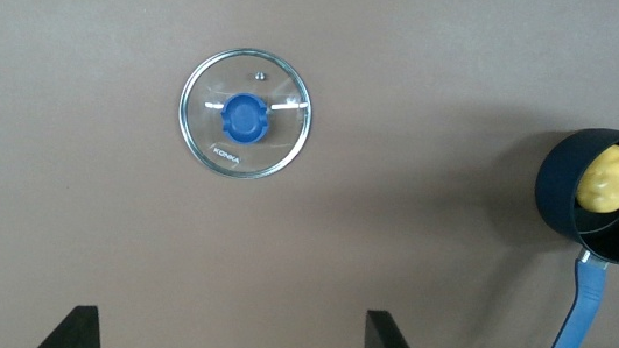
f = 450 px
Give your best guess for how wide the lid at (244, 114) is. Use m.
Maybe 0.173m.

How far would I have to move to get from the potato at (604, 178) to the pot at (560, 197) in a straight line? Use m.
Roughly 0.055m.

